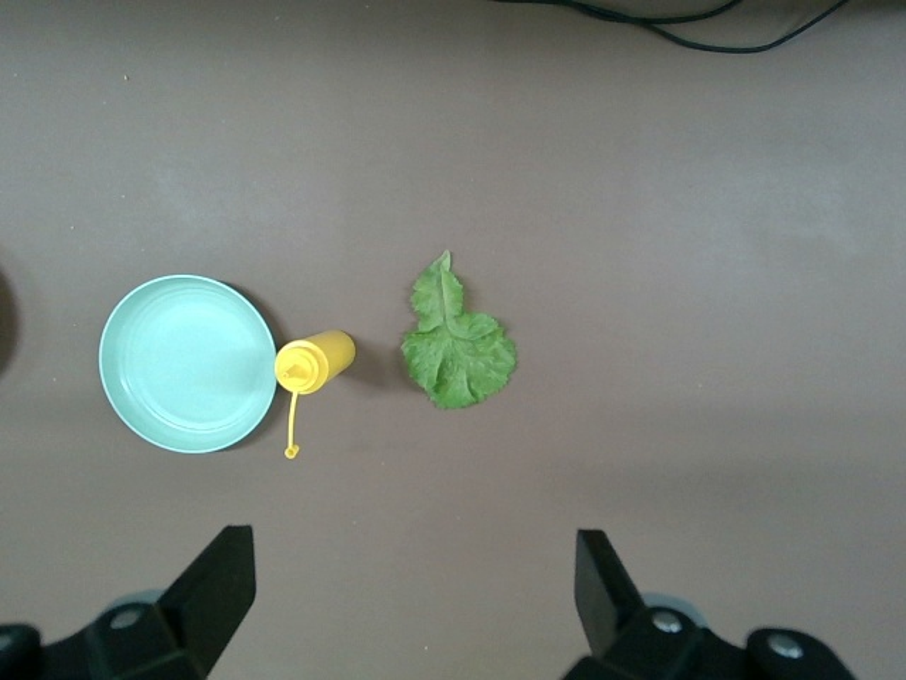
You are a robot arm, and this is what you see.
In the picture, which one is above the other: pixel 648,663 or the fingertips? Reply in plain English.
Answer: The fingertips appear above pixel 648,663 in the picture.
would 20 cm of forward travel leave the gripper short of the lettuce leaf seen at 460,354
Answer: yes
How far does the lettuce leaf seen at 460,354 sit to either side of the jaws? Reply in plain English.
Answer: The lateral move that lines the hand up with the lettuce leaf seen at 460,354 is 2.0 cm right.
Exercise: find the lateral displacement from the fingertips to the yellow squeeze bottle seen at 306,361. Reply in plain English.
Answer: The arm's lateral step to align the jaws with the yellow squeeze bottle seen at 306,361 is 11.4 cm left.
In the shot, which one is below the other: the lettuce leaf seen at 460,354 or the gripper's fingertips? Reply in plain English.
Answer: In the shot, the gripper's fingertips are below the lettuce leaf seen at 460,354.
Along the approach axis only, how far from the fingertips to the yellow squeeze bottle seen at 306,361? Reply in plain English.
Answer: The axial distance from the jaws to the yellow squeeze bottle seen at 306,361 is 30.7 cm.
